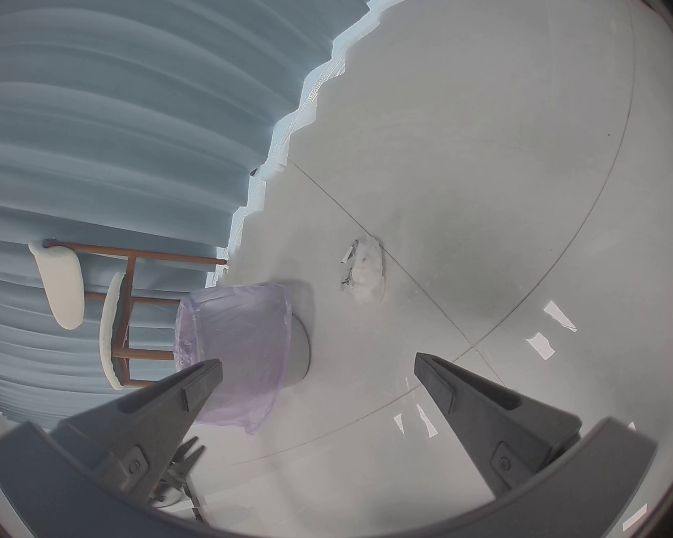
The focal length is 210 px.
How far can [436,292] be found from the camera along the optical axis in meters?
0.284

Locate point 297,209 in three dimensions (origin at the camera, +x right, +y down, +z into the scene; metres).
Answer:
(-0.098, -0.153, 0.515)

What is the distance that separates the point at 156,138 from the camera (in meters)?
0.433

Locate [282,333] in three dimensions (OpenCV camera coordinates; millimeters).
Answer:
(-95, 115, 358)

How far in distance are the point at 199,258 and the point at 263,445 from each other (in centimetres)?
72.0

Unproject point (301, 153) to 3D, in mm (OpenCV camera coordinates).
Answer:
(-95, -318, 526)

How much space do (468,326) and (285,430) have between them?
0.522 m

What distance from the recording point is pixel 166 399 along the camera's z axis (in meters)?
0.047

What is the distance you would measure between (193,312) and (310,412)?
0.334 m

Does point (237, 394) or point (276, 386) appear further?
point (276, 386)

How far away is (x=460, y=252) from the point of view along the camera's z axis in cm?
26.5

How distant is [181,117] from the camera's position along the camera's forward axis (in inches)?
15.50

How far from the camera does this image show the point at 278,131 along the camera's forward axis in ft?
2.085

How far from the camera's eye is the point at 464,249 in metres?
0.261

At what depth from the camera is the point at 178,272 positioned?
2.638 ft

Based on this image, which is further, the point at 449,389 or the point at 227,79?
the point at 227,79

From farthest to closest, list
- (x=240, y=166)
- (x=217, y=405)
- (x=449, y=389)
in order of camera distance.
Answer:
(x=240, y=166) > (x=217, y=405) > (x=449, y=389)

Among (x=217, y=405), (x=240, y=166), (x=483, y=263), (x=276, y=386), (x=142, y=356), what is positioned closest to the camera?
(x=483, y=263)

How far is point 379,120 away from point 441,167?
17.6 centimetres

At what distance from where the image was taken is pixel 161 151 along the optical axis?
457 mm

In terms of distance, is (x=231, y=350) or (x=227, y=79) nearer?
(x=231, y=350)

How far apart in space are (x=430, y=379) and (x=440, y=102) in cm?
40.2

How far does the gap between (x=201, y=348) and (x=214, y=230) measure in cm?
60.7
